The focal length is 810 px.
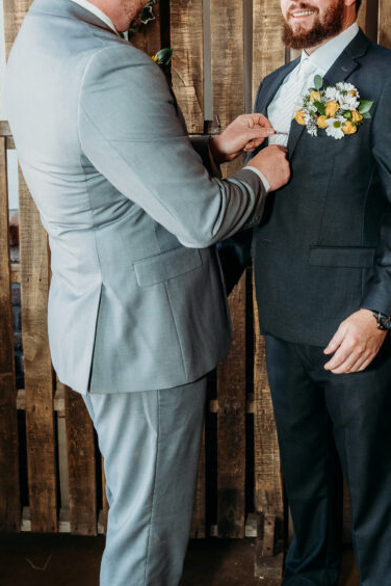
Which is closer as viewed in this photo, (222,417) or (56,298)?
(56,298)

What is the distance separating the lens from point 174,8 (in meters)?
2.73

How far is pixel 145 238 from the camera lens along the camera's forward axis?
187 centimetres

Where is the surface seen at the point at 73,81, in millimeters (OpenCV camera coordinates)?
(-256, -444, 1691)

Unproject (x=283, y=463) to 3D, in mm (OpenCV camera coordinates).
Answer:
(277, 535, 2580)

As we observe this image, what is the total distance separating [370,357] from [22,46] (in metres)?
1.15

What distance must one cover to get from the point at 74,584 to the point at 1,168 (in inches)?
58.3

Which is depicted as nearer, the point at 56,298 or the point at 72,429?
the point at 56,298

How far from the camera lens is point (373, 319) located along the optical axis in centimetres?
206

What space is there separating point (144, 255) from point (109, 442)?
0.48m

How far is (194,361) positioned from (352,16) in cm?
108

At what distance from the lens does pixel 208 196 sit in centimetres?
178

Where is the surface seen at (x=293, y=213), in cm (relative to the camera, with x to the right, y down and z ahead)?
(27, -22, 221)

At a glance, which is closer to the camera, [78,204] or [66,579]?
[78,204]

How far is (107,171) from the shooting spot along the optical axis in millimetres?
1752

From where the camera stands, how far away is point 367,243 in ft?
7.06

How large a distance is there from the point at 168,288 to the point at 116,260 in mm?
138

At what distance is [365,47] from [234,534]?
6.19ft

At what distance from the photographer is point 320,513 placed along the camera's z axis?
2575 millimetres

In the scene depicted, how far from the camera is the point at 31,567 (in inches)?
119

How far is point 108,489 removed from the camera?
212 cm
